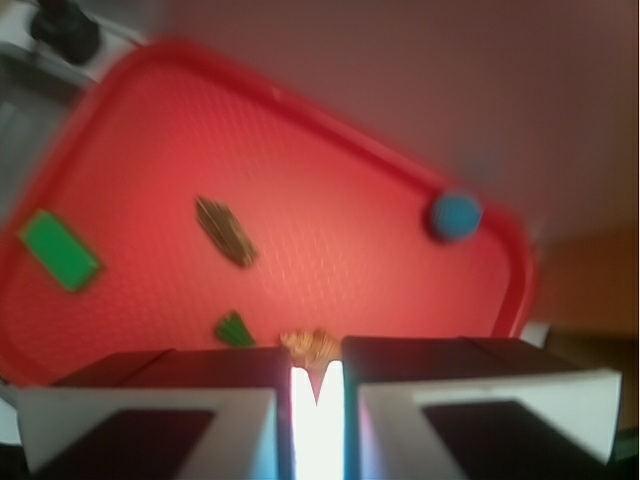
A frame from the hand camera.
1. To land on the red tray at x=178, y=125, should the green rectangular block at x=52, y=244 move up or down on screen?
Up.
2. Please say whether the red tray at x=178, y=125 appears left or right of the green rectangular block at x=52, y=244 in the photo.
Right.
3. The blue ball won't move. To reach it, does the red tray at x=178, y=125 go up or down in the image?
Down.
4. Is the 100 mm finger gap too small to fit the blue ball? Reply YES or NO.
NO.
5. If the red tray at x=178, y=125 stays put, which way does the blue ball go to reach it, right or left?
Left.
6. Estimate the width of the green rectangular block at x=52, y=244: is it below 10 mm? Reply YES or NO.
NO.
